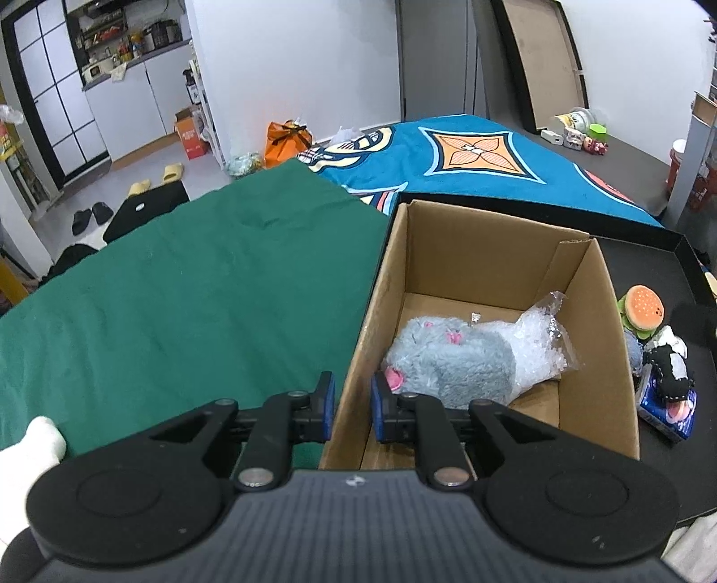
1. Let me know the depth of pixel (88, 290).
Approximately 38.4 cm
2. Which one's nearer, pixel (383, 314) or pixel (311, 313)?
Pixel (383, 314)
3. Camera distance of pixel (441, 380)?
Approximately 17.1 cm
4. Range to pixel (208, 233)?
Approximately 42.8 cm
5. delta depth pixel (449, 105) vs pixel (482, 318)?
Approximately 99.7 cm
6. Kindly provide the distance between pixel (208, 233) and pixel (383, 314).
Approximately 33.6 cm
